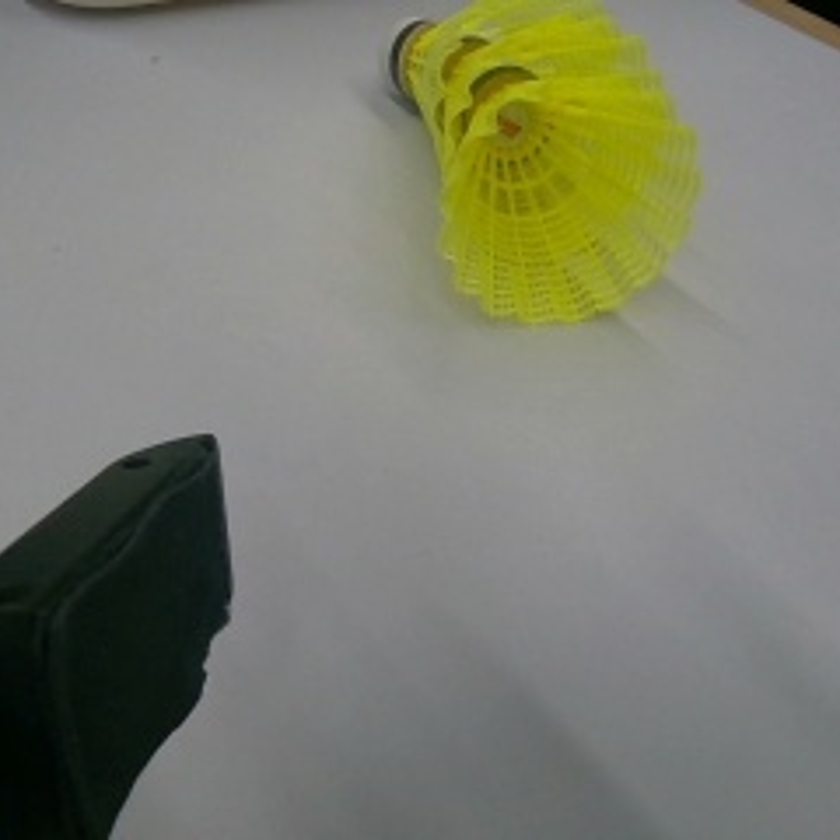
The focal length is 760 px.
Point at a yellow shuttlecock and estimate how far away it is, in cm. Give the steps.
Position in the image: (565, 148)
Edges: (441, 187), (672, 116)
Apparent span = √((672 - 441)² + (187 - 116)²) = 242 px
Actual span ≈ 5.9 cm
Depth = focal length · actual span / apparent span = 760 · 5.9 / 242 = 18.5 cm
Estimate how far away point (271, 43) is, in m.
0.279
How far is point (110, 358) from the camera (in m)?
0.168
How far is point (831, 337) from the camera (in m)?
0.214
